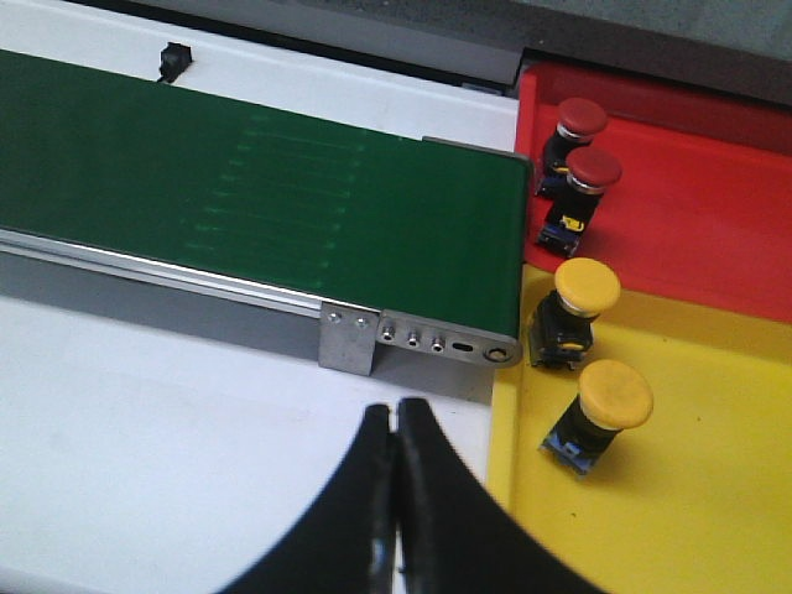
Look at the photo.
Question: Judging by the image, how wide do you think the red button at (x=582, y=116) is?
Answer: 0.035 m

